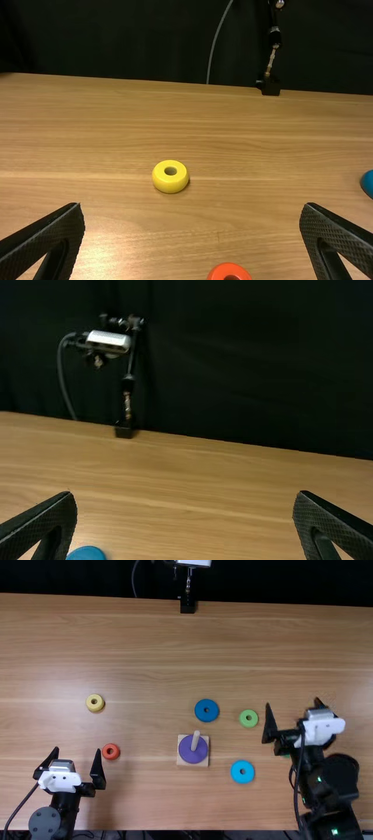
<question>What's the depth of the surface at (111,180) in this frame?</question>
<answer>11.7 inches</answer>
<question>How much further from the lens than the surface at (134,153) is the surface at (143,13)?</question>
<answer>8.9 inches</answer>
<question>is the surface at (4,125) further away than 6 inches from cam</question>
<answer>Yes</answer>
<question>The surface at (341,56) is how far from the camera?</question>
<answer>27.1 inches</answer>
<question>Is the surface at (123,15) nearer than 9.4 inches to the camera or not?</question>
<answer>No</answer>
